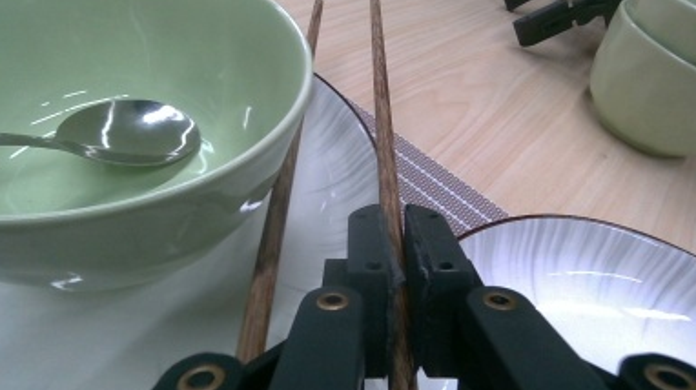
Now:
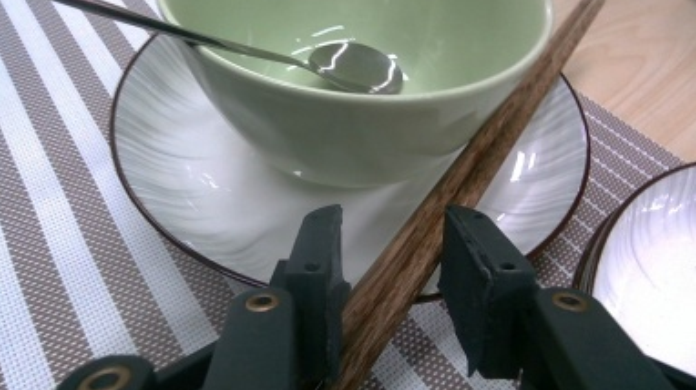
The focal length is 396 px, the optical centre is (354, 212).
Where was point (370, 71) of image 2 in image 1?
[159, 137]
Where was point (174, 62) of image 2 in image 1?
out of view
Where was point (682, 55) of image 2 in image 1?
[501, 101]
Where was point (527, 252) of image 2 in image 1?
hidden
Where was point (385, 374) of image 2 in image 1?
out of view
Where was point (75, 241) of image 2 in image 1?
out of view
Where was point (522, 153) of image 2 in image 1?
[330, 218]
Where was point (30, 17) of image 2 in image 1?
out of view
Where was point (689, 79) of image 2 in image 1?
[506, 123]
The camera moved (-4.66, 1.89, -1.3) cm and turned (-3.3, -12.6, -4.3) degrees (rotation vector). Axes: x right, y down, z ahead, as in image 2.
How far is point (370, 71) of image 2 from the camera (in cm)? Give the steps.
In image 1: (159, 137)
Lens distortion: small
With the camera's turn undone = (159, 137) rotated by (3.3, 12.6, 4.3) degrees = (263, 109)
Disparity in x = 263 − 370 = -107 px
Pixels from centre = 263 − 354 = -91 px
Depth = (focal length × move right − pixels from centre × move ahead) ÷ disparity = (396 × (-4.66) − (-91) × (-1.3)) ÷ (-107) = (-1845.36 − 118.3) ÷ (-107) = -1963.66 ÷ (-107) = 18.4 cm
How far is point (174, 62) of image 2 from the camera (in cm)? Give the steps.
In image 1: out of view, so can't triangulate
Depth by eye ≈ 17.1 cm
